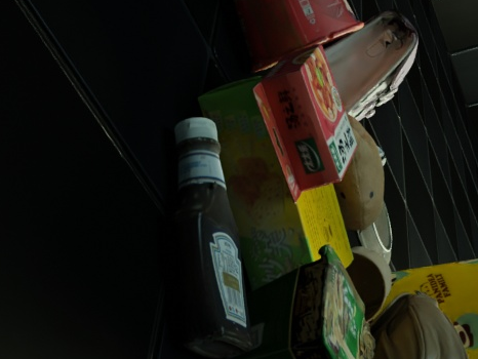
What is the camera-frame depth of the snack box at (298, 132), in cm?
88.0
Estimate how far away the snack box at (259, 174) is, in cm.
94.0
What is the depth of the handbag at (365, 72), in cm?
121.2
